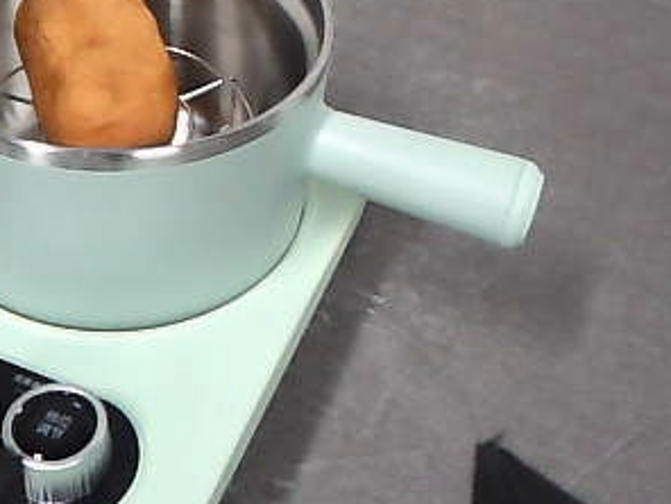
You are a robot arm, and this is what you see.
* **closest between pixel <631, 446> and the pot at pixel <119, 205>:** The pot at pixel <119, 205>.
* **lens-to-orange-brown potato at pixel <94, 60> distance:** 13.8 inches.
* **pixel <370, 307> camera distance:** 18.7 inches.
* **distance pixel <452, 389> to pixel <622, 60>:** 11.3 inches.
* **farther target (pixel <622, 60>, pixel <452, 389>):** Pixel <622, 60>.
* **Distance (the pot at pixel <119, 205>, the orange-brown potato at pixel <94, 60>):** 2.3 inches.
